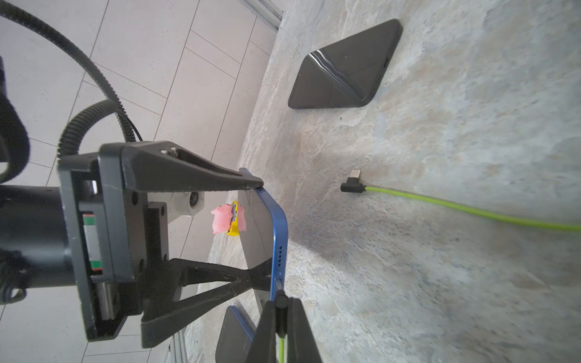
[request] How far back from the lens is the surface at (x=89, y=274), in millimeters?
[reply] That's 116 mm.
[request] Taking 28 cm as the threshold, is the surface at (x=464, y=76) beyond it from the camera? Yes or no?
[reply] no
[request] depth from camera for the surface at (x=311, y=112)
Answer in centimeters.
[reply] 25.9 cm.
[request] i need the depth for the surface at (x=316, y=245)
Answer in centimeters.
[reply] I'd estimate 19.1 cm.
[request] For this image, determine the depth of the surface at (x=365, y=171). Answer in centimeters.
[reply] Looks like 16.9 cm.
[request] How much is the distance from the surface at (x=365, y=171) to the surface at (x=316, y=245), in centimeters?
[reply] That's roughly 7.6 cm.
